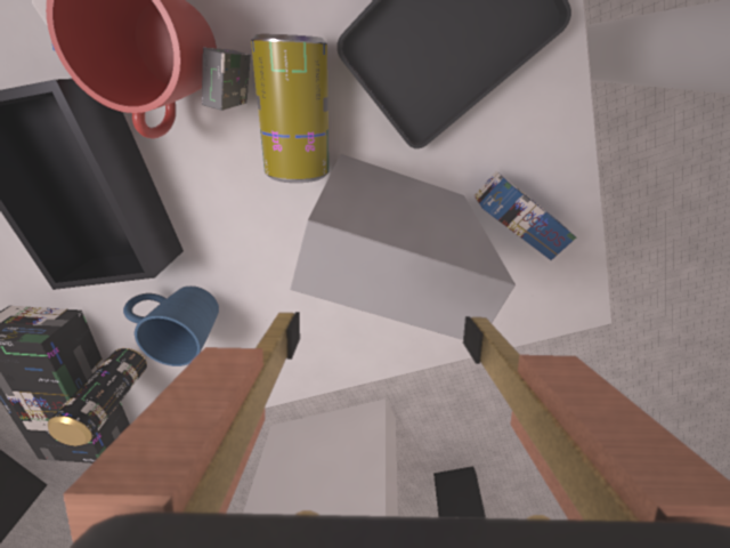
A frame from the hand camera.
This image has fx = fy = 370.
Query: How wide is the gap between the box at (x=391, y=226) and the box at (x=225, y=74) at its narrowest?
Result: roughly 10.8 cm
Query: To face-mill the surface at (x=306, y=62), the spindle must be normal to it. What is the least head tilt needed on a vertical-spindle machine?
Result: roughly 36 degrees
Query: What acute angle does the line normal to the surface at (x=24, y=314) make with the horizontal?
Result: roughly 0 degrees
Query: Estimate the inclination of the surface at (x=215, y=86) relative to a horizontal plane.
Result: roughly 0 degrees
